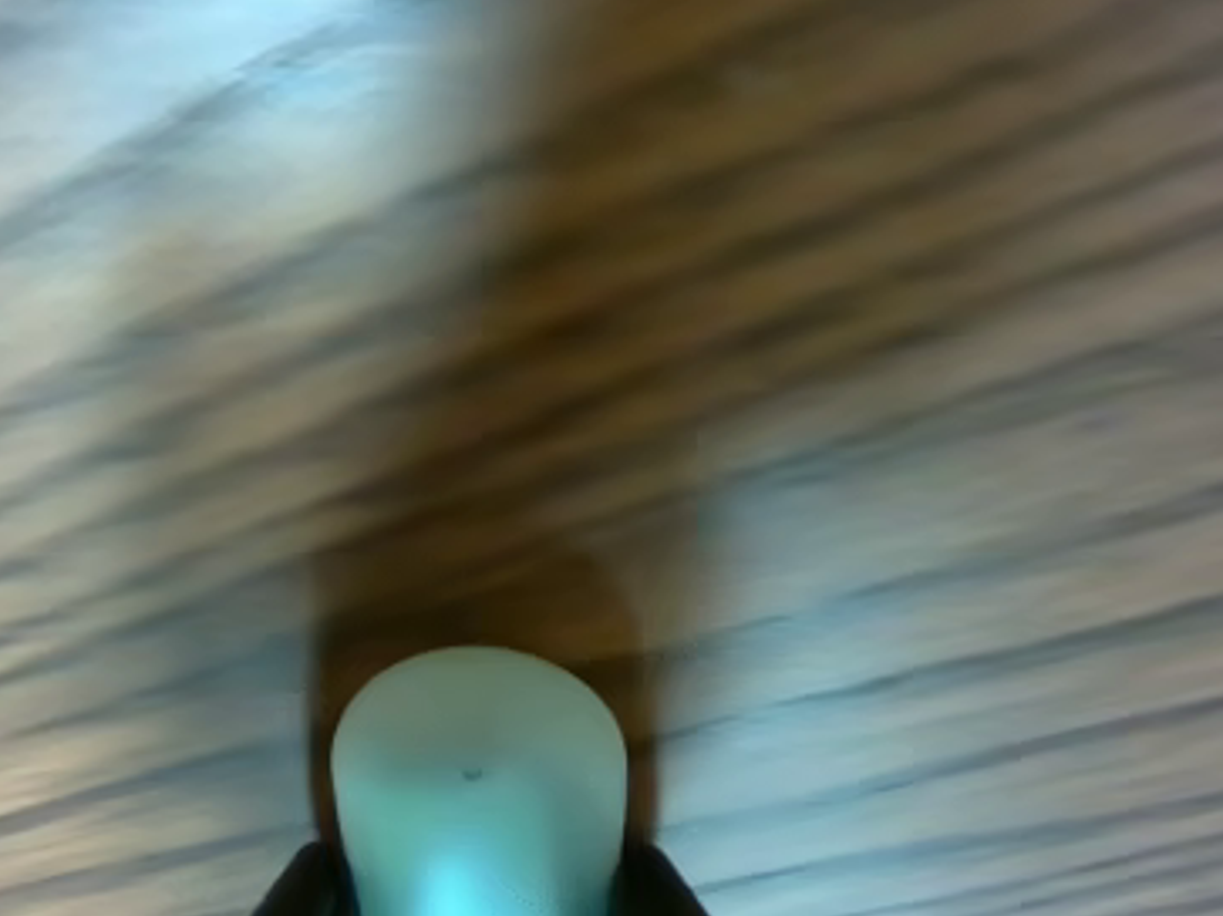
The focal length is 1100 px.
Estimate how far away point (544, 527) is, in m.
0.078
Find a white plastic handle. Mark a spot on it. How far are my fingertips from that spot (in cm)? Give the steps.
Where the fingertips would meet: at (469, 909), depth ~ 9.5 cm
White plastic handle: at (476, 745), depth ~ 7.8 cm
Ahead = object depth - fingertip depth = 7.8 - 9.5 = -1.7 cm
Right of the fingertips ~ 0.1 cm
Down from the fingertips ~ -1.8 cm
Distance = sqrt(ahead**2 + right**2 + down**2) = sqrt((-1.7)**2 + 0.1**2 + (-1.8)**2) = 2.5 cm
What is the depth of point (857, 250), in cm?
6.6
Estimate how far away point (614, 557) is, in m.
0.079
